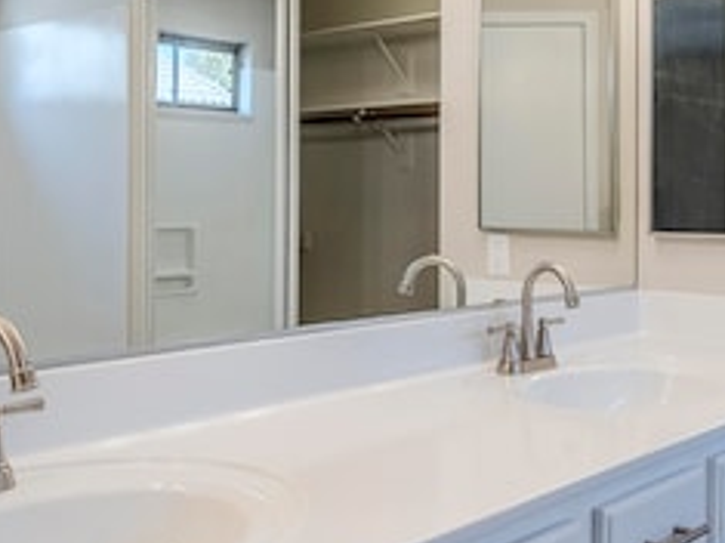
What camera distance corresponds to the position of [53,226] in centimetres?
139

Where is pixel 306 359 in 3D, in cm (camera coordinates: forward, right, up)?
(160, -8, -14)

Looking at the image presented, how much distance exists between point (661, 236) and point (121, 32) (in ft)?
4.40

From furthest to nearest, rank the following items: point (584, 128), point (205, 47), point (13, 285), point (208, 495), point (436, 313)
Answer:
point (584, 128) > point (436, 313) > point (205, 47) > point (13, 285) > point (208, 495)

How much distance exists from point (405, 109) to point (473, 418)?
2.38 feet

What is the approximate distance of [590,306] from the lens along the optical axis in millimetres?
2127

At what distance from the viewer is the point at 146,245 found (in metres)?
1.50

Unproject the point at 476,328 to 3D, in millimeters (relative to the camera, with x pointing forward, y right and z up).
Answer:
(1908, 227, -107)

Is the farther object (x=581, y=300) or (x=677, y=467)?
(x=581, y=300)

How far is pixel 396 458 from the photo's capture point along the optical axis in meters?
1.25

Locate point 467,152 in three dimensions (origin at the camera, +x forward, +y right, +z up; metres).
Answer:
(2.03, 0.22, 0.25)

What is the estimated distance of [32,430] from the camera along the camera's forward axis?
4.15 feet

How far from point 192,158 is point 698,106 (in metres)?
1.19

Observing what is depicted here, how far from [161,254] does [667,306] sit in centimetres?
124

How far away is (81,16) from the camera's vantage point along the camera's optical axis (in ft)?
4.58

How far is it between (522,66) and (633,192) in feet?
1.37

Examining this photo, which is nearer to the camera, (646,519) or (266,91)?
(646,519)

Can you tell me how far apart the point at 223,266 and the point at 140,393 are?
29cm

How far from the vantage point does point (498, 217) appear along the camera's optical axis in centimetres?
208

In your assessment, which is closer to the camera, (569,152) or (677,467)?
(677,467)

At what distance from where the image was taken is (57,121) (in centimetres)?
139

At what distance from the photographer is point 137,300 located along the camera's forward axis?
146cm

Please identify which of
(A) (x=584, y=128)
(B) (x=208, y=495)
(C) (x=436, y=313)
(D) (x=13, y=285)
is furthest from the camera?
(A) (x=584, y=128)
